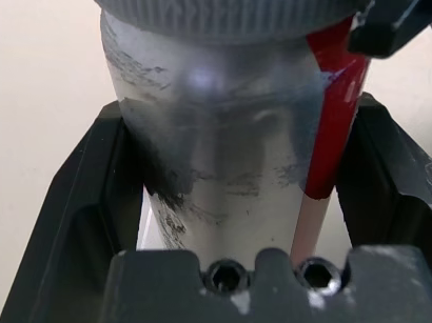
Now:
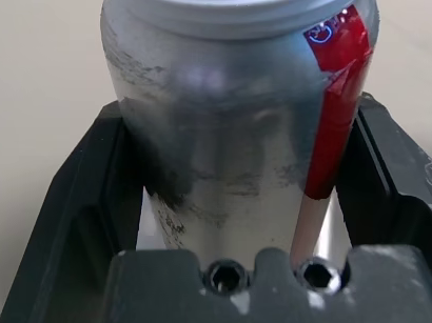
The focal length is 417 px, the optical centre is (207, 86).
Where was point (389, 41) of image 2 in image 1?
hidden
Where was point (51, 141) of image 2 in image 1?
out of view
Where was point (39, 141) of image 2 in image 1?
out of view
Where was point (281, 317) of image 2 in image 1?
on the gripper
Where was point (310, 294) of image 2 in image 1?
on the gripper
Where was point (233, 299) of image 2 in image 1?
on the gripper
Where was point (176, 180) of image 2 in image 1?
on the gripper
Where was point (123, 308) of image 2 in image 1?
on the gripper
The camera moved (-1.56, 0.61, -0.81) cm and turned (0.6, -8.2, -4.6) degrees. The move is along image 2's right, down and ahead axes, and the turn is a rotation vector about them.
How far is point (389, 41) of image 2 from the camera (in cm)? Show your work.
Same point in image 1: hidden, so can't triangulate
Depth ≈ 40.2 cm
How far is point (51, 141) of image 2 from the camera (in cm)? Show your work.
Same point in image 1: out of view, so can't triangulate
Depth ≈ 30.3 cm
